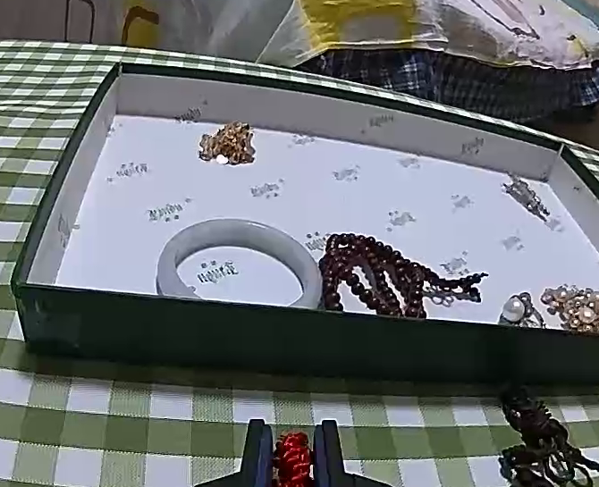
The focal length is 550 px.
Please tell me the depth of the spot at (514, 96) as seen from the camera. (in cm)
103 centimeters
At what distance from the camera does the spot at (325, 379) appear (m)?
0.20 meters
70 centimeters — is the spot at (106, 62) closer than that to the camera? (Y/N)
Y
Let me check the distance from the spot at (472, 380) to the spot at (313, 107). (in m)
0.21 meters
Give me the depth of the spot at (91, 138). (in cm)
27 centimeters
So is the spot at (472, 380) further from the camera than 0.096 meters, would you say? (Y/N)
Y
